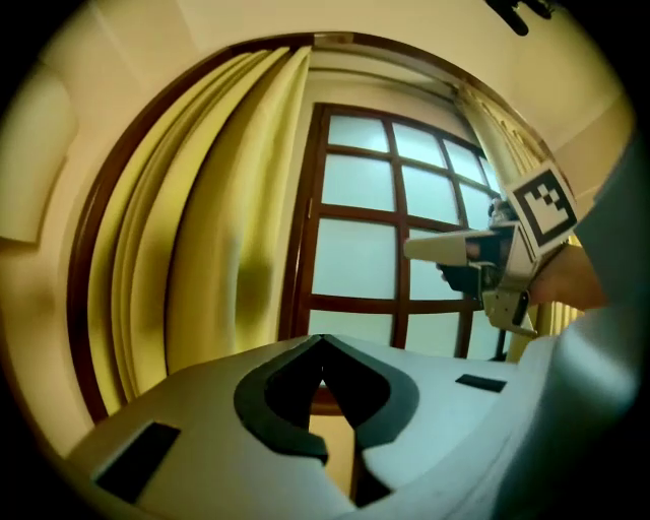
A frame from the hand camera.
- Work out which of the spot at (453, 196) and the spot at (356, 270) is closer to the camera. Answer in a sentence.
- The spot at (356, 270) is in front.
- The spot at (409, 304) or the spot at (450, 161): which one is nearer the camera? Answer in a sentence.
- The spot at (409, 304) is the nearer one.
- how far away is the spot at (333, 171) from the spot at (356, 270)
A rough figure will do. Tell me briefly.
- Just about 32 cm.
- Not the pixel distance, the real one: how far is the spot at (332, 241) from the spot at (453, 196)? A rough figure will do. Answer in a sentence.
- It comes to 52 cm.
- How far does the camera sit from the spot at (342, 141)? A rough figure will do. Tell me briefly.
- Looks like 47 cm.
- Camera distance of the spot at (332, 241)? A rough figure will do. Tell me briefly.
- Looks like 41 cm.
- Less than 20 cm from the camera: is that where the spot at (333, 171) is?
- Nope.
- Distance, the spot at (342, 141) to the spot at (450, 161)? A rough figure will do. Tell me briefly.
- About 50 cm, straight-line.
